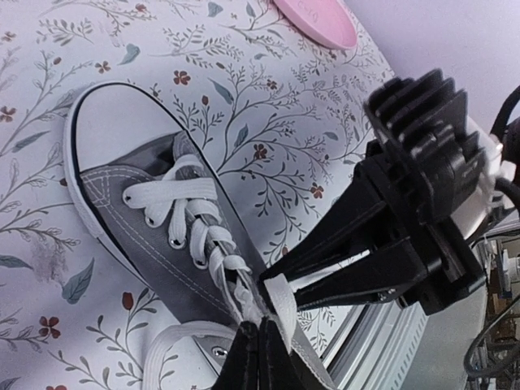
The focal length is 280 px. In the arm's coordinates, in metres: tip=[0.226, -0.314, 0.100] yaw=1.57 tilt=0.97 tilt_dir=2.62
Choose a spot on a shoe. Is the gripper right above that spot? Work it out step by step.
Shoe: at (154, 211)
Where the gripper would land: (209, 320)
Offset right in the picture ≈ -0.032 m
Offset up in the picture ≈ 0.050 m
Picture right, in the arm's axes = (cos(yaw), sin(yaw)) = (cos(1.57), sin(1.57)) = (0.001, 1.000)
Picture up, in the arm's axes = (-sin(yaw), cos(yaw)) = (-1.000, 0.001)
Move = offset right × picture right + offset up × picture up = -0.032 × (0.001, 1.000) + 0.050 × (-1.000, 0.001) = (-0.050, -0.032) m
Goal = tip + move = (0.226, -0.314) + (-0.050, -0.032) = (0.176, -0.346) m
Length of the move = √((-0.050)² + (-0.032)²) = 0.059 m
Lined up (within 0.02 m)? 0.059 ≥ 0.02, so no
